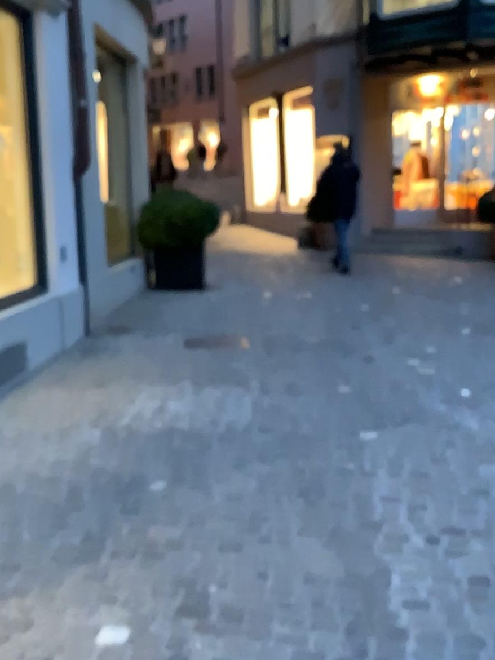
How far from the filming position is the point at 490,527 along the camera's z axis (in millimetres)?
3383

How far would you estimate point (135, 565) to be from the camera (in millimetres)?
3051

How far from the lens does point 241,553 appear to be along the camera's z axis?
3.16 metres

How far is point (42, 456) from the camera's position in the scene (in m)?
4.20

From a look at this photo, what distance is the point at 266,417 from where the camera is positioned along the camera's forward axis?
4.86 meters

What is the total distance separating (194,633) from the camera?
2618 millimetres

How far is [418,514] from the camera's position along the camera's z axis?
351 cm

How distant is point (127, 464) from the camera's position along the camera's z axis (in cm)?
409
